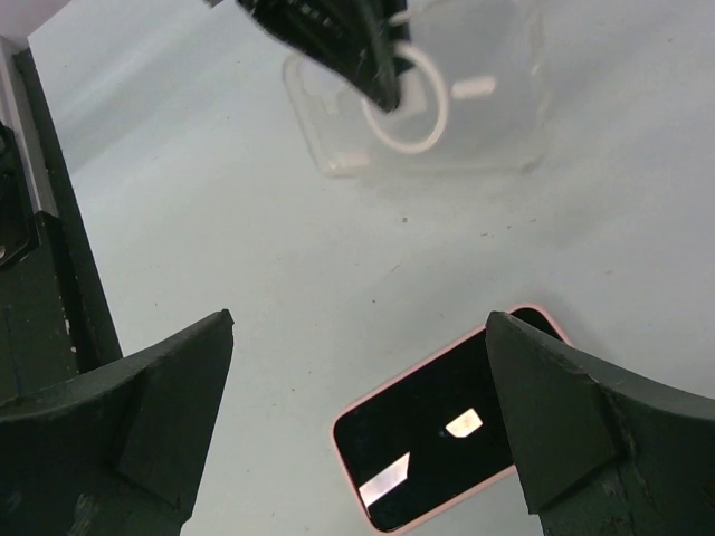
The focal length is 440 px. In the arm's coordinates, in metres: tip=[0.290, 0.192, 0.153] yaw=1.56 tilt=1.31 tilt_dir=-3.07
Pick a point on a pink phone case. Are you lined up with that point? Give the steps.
Pink phone case: pixel (505, 474)
Going straight down, the gripper lands at: (424, 380)
Error right in the picture ≈ 0.041 m
Error up in the picture ≈ -0.052 m
Picture right, in the arm's axes = (cos(yaw), sin(yaw)) = (cos(1.56), sin(1.56)) = (0.011, 1.000)
Picture up, in the arm's axes = (-sin(yaw), cos(yaw)) = (-1.000, 0.011)
Move = error right · picture right + error up · picture up = 0.041 · (0.011, 1.000) + (-0.052) · (-1.000, 0.011) = (0.052, 0.040) m
Goal = tip + move = (0.290, 0.192) + (0.052, 0.040) = (0.342, 0.232) m
Distance to move = √(0.052² + 0.040²) = 0.066 m
Lined up (within 0.02 m)? 0.066 ≥ 0.02, so no
